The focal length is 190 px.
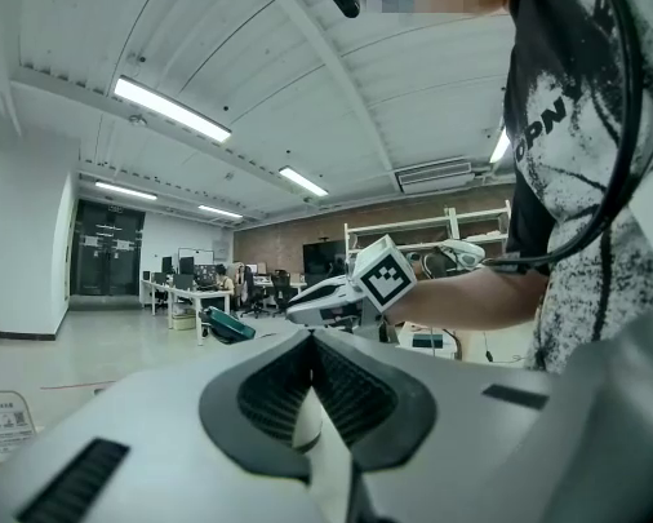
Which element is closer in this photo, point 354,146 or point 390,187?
point 354,146

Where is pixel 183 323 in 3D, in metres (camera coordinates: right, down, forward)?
(-2.478, 1.172, 2.908)

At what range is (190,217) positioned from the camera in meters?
4.559

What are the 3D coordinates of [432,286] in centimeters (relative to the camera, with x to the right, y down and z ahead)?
(15.9, 3.9, 27.7)

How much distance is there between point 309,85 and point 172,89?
4.726ft

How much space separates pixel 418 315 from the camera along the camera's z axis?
11.02 inches

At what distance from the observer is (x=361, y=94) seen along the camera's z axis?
159.6 centimetres

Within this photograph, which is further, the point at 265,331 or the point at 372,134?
the point at 265,331

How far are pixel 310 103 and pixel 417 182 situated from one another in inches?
94.17

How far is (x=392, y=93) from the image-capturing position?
159.1cm

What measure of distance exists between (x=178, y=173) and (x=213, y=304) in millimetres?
2499

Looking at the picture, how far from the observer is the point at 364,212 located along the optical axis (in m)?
4.122

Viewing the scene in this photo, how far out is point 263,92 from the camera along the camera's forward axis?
1.482m

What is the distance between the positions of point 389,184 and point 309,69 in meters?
2.941

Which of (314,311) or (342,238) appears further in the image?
(342,238)

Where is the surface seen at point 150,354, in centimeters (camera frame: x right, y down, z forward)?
(-220.8, 128.7, 185.5)

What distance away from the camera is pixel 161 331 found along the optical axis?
2665mm

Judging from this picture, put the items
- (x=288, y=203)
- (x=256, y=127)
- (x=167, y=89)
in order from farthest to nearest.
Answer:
(x=288, y=203)
(x=256, y=127)
(x=167, y=89)

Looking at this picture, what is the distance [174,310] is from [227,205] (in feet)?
9.106

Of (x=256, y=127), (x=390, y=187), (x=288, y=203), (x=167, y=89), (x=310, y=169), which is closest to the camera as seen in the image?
(x=167, y=89)

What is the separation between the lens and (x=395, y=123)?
6.799 ft

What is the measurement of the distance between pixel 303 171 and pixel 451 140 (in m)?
2.505

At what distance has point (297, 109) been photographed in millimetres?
1791
